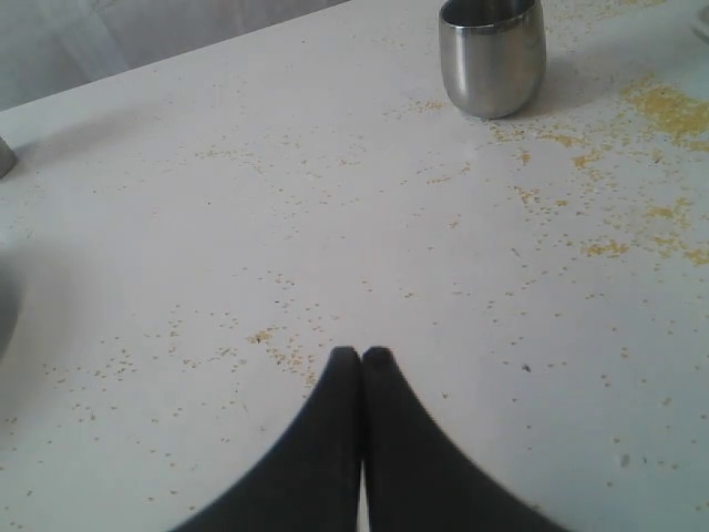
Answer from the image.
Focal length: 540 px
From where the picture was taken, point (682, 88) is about 38 cm away.
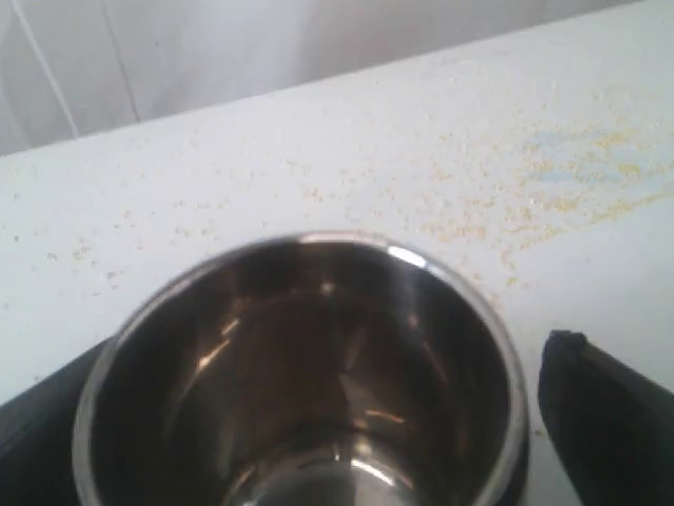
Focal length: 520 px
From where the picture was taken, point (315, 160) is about 31 cm away.
